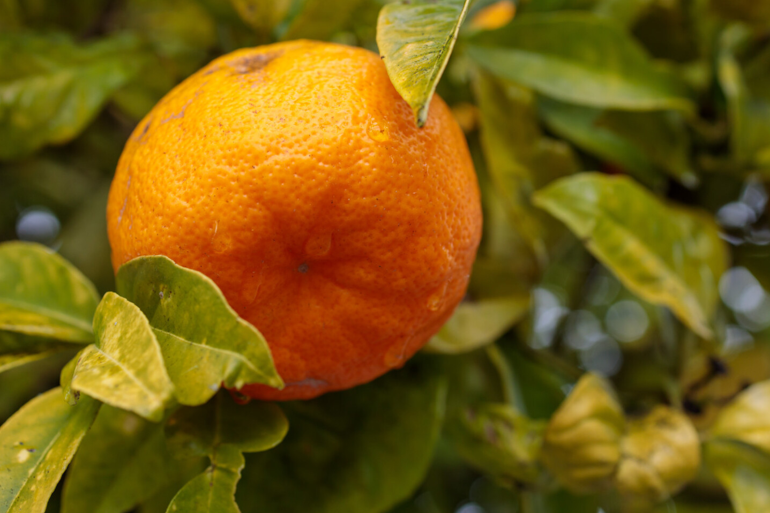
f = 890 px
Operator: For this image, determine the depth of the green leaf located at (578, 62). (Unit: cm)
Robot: 24.0
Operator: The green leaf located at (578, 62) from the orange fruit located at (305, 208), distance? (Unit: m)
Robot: 0.105
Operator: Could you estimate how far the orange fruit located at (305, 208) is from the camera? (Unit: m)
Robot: 0.166
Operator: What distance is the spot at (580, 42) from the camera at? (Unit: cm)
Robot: 24.1
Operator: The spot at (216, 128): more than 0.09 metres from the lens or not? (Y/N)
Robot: Y
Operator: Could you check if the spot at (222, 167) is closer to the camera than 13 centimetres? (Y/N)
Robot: N
